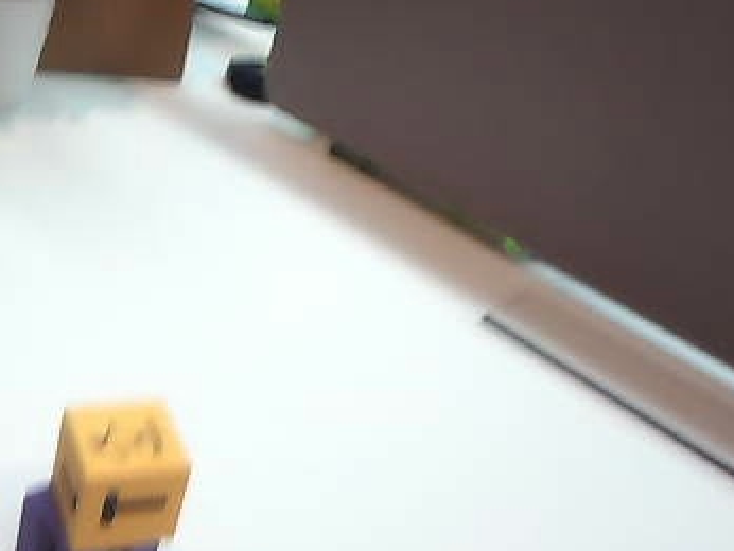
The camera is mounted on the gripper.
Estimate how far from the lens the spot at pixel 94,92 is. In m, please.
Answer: 1.073 m.
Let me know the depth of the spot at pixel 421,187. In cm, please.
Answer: 101.2 cm.
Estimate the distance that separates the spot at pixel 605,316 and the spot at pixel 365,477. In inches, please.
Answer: 14.9 in.
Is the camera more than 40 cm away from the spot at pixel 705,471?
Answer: Yes.
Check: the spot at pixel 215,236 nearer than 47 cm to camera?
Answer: No.
